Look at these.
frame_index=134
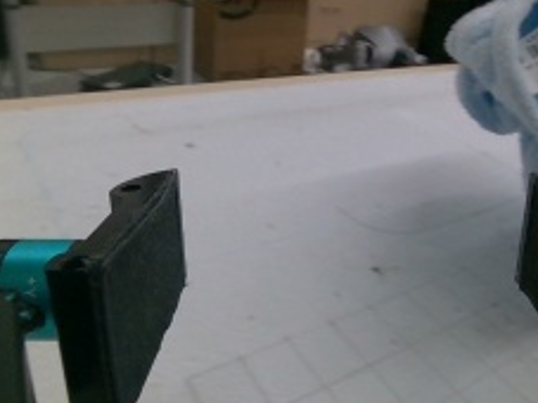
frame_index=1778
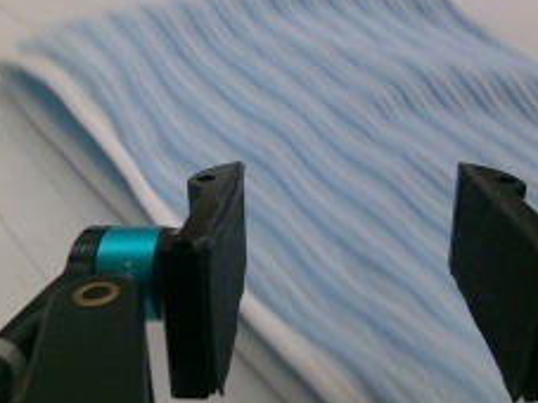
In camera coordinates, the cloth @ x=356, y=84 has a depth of 10.1 inches.
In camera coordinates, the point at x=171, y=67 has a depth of 9.4 inches.
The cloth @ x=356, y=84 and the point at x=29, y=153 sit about 6.0 inches from each other.
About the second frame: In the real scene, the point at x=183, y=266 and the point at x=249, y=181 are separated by 5.0 inches, point to point.
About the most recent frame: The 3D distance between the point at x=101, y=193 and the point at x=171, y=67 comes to 3.3 inches.
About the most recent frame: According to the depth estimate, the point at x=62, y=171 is 7.3 inches from the camera.
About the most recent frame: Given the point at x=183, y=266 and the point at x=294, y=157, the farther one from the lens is the point at x=294, y=157.
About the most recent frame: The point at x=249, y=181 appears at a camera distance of 7.8 inches.
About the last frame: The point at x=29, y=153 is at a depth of 7.4 inches.
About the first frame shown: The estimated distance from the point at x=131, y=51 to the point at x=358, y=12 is 52.6 inches.
